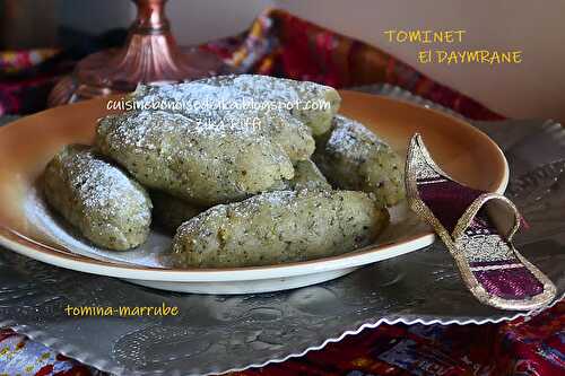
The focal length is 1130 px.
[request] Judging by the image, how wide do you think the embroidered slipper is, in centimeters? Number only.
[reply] 3.0
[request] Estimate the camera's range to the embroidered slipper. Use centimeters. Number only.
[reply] 45.0
